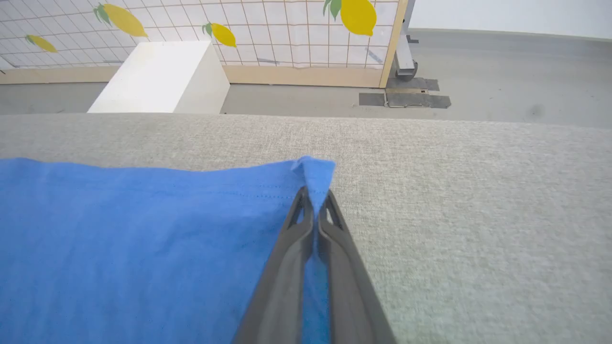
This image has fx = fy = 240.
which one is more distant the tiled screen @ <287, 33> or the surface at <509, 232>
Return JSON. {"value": "tiled screen @ <287, 33>"}
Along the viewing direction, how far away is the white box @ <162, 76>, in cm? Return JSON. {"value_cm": 56.0}
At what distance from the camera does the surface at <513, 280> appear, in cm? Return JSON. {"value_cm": 11.4}
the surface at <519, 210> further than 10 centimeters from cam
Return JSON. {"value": true}
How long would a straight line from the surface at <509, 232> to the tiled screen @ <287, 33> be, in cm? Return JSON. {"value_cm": 60.8}
